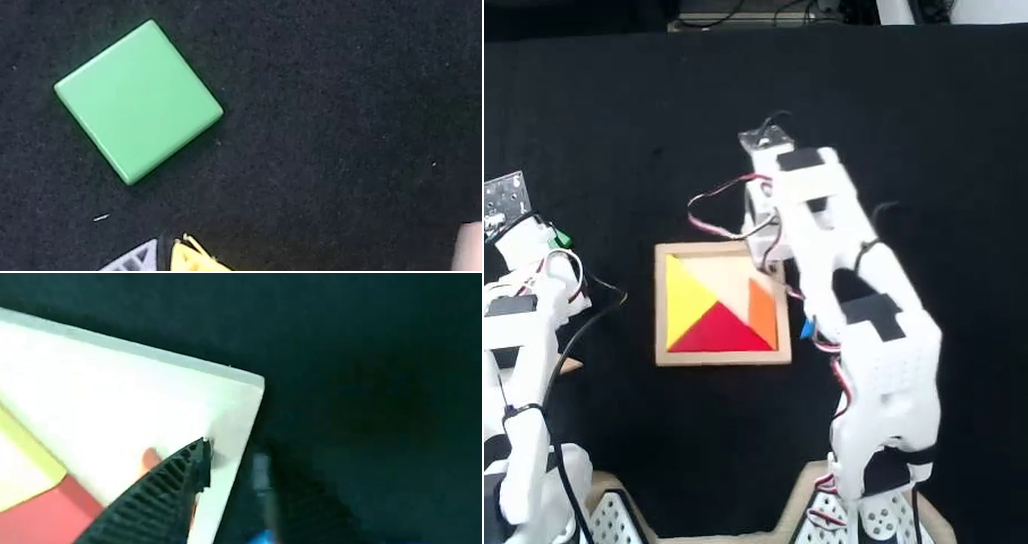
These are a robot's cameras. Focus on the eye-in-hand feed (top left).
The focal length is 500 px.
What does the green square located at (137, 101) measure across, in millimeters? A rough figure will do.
~35mm
